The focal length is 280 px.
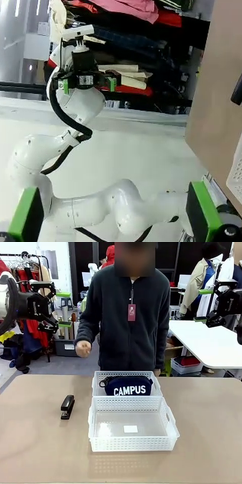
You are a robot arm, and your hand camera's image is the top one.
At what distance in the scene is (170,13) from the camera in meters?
1.714

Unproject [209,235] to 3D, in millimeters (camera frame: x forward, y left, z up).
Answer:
(98, -35, -45)

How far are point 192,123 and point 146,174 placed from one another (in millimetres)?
1227

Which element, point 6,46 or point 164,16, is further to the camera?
point 6,46

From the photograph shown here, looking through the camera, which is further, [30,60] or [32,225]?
[30,60]

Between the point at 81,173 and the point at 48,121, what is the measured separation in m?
0.477

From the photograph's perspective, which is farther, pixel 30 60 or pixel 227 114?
pixel 30 60

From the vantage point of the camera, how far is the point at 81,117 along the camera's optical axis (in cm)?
74.4

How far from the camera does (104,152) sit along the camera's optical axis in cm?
202.1

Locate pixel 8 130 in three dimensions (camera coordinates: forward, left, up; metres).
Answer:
(1.825, 0.781, -0.067)

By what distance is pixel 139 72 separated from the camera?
199.1cm

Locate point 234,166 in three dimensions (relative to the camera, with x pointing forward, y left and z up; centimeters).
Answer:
(59.7, -26.2, -10.6)

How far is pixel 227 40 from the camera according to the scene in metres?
0.767

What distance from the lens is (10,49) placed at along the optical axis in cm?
462.2

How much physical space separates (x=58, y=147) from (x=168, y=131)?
1356mm

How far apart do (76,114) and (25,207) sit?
631 millimetres

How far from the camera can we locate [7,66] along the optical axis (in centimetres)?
461.9

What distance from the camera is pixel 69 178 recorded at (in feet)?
6.769

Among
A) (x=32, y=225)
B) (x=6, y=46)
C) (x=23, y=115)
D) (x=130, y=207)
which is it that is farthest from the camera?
(x=6, y=46)

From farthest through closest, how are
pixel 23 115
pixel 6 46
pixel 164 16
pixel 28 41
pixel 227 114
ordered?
pixel 28 41
pixel 6 46
pixel 23 115
pixel 164 16
pixel 227 114

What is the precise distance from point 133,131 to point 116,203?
1.097 metres

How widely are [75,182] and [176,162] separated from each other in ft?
2.616

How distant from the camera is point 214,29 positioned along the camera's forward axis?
2.762ft
